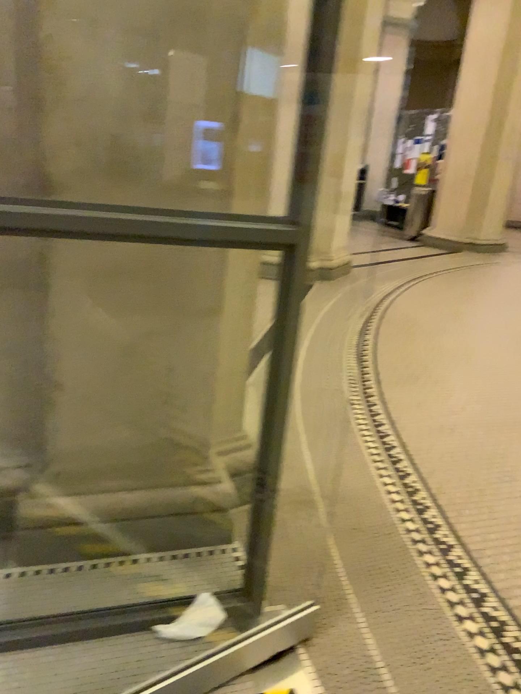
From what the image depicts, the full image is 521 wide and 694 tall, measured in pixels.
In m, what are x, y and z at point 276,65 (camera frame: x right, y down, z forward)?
(0.06, -0.89, 1.87)

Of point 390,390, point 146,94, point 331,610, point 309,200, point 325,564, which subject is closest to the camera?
point 309,200

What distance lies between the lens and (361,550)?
2.06 meters

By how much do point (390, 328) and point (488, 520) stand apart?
2.53 metres

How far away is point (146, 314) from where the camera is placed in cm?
179

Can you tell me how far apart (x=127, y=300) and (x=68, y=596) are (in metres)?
0.92

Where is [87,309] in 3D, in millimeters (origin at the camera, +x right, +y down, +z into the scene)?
(-521, -92, 1736)

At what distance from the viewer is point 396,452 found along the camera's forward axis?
2.78 meters

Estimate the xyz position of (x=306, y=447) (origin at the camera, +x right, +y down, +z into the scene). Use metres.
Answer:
(0.23, 0.52, 2.76)

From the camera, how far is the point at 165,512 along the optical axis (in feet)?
6.46

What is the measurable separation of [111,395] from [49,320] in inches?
12.2

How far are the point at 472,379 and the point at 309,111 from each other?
295cm

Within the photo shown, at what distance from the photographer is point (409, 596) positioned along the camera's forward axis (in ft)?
6.12

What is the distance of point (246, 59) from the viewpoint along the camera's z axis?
1.71 m

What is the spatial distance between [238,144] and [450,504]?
5.50ft

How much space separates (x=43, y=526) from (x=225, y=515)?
1.99 feet

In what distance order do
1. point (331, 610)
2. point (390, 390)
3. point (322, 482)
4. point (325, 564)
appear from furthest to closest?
point (390, 390) → point (322, 482) → point (325, 564) → point (331, 610)

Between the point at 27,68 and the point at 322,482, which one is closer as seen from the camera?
the point at 27,68

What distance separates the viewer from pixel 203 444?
200cm

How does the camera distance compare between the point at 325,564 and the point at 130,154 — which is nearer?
the point at 130,154

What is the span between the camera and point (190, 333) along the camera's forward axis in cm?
186

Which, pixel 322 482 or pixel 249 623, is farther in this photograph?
pixel 322 482

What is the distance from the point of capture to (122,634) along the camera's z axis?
162 cm
